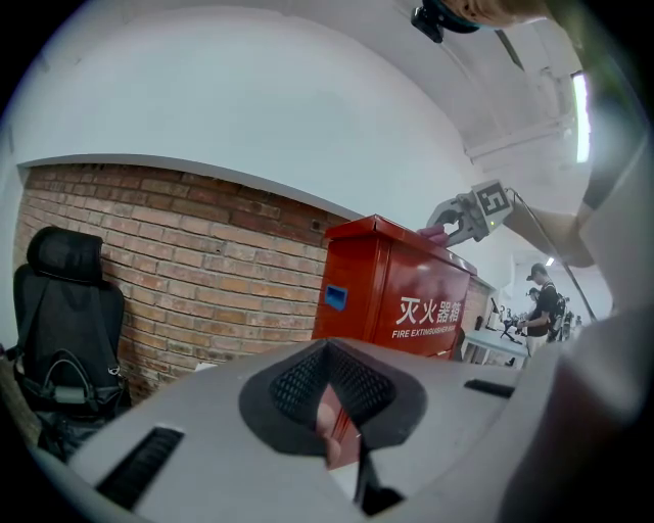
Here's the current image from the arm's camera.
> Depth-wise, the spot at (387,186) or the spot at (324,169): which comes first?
The spot at (324,169)
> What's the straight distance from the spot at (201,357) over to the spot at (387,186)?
105.9 centimeters
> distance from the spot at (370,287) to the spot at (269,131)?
57.8 centimeters
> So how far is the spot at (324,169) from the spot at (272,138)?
20.8 centimeters
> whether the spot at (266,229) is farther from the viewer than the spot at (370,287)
Yes
